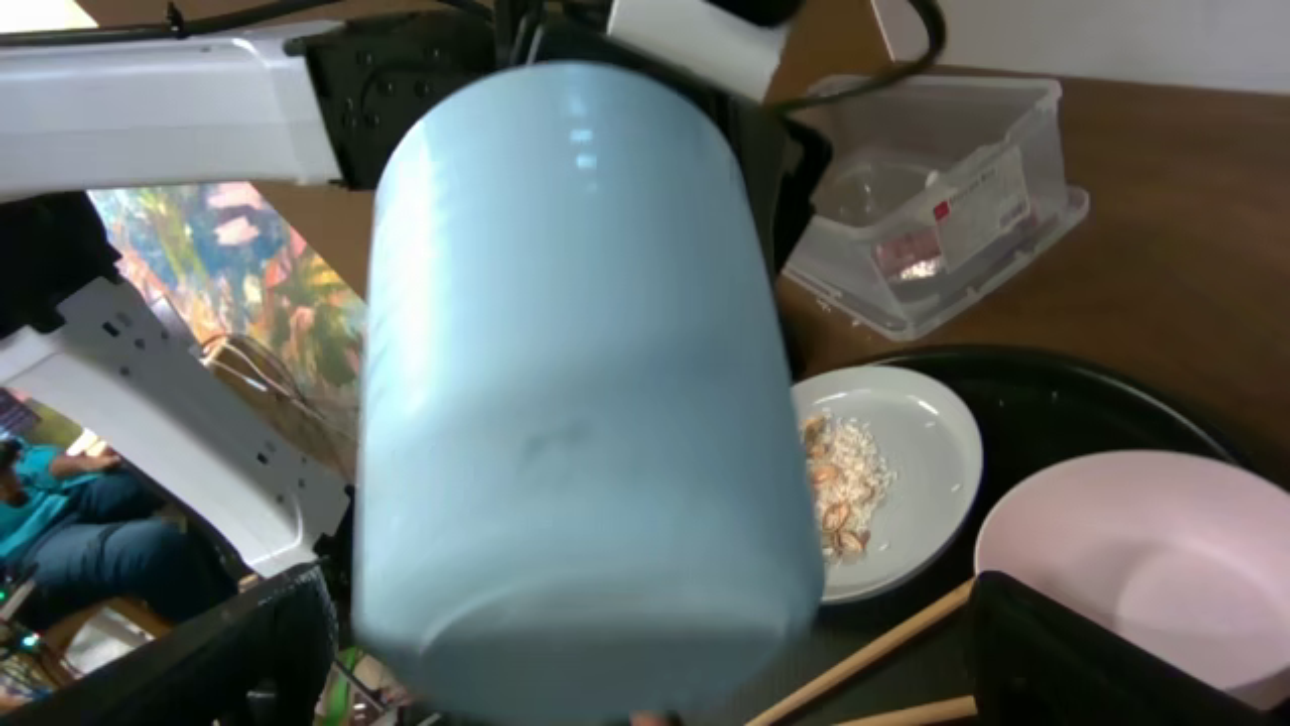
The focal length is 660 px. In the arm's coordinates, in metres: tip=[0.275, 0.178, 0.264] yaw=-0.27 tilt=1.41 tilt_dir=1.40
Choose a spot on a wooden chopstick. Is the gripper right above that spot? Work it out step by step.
Wooden chopstick: at (893, 638)
Going straight down, the gripper lands at: (637, 603)
Error right in the image ~ 0.000 m
Error up in the image ~ 0.144 m, ignoring height (the point only appears below the landing spot because of the viewpoint)
Image right, in the arm's axes = (cos(yaw), sin(yaw)) = (cos(-0.27), sin(-0.27)) = (0.964, -0.267)
Image up, in the arm's axes = (-sin(yaw), cos(yaw)) = (0.267, 0.964)
Move = error right * image right + error up * image up = 0.000 * (0.964, -0.267) + 0.144 * (0.267, 0.964) = (0.038, 0.139) m
Goal = tip + move = (0.275, 0.178) + (0.038, 0.139) = (0.313, 0.317) m
Length of the move = sqrt(0.038**2 + 0.139**2) = 0.144 m
Lined up (within 0.02 m)? 0.144 >= 0.02, so no
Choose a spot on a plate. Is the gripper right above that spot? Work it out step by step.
Plate: at (893, 400)
Going straight down, the gripper lands at: (637, 603)
Error right in the image ~ 0.053 m
Error up in the image ~ 0.312 m
Image right, in the arm's axes = (cos(yaw), sin(yaw)) = (cos(-0.27), sin(-0.27)) = (0.964, -0.267)
Image up, in the arm's axes = (-sin(yaw), cos(yaw)) = (0.267, 0.964)
Move = error right * image right + error up * image up = 0.053 * (0.964, -0.267) + 0.312 * (0.267, 0.964) = (0.134, 0.287) m
Goal = tip + move = (0.275, 0.178) + (0.134, 0.287) = (0.409, 0.465) m
Length of the move = sqrt(0.134**2 + 0.287**2) = 0.317 m
Lined up (within 0.02 m)? 0.317 >= 0.02, so no
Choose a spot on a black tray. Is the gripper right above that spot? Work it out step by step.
Black tray: at (1059, 410)
Going straight down, the gripper lands at: (637, 603)
Error right in the image ~ 0.137 m
Error up in the image ~ 0.253 m
Image right, in the arm's axes = (cos(yaw), sin(yaw)) = (cos(-0.27), sin(-0.27)) = (0.964, -0.267)
Image up, in the arm's axes = (-sin(yaw), cos(yaw)) = (0.267, 0.964)
Move = error right * image right + error up * image up = 0.137 * (0.964, -0.267) + 0.253 * (0.267, 0.964) = (0.200, 0.207) m
Goal = tip + move = (0.275, 0.178) + (0.200, 0.207) = (0.475, 0.385) m
Length of the move = sqrt(0.200**2 + 0.207**2) = 0.288 m
Lined up (within 0.02 m)? 0.288 >= 0.02, so no
